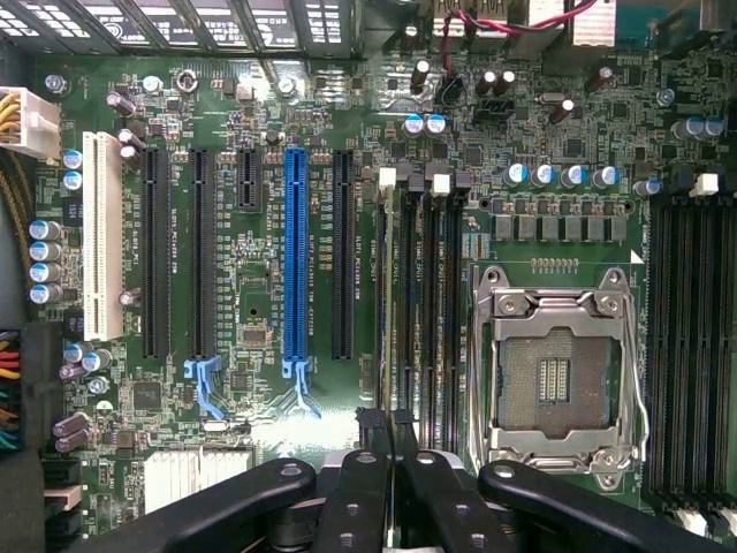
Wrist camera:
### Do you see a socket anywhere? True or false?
True

